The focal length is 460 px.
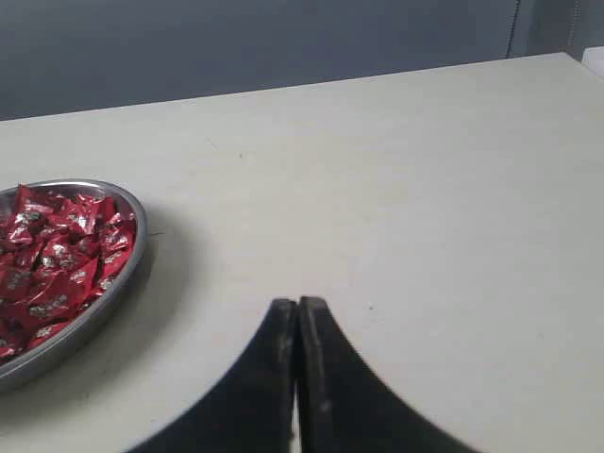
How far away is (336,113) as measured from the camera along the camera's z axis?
1.887 feet

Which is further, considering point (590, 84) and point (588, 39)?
point (588, 39)

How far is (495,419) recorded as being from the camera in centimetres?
26.2

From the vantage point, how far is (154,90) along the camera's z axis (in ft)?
2.94

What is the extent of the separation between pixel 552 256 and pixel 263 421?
34.6cm

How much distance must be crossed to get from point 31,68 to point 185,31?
0.28 m

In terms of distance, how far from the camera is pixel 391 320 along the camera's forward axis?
32.2 centimetres

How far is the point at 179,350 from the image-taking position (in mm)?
323

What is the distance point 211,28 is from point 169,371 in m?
0.69

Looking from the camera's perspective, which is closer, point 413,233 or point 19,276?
point 19,276

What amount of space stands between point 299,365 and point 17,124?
0.71m

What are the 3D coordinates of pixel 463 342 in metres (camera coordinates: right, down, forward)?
(0.105, 0.087, 0.302)

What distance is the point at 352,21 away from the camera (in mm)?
871

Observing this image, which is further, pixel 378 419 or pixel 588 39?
pixel 588 39

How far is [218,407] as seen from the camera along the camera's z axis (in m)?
0.07

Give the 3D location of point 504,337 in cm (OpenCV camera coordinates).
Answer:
(13.1, 8.4, 30.2)

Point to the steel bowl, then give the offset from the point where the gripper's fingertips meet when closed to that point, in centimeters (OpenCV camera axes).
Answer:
(125, 274), offset (-12.4, 1.6, 21.4)

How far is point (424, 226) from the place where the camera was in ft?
1.29
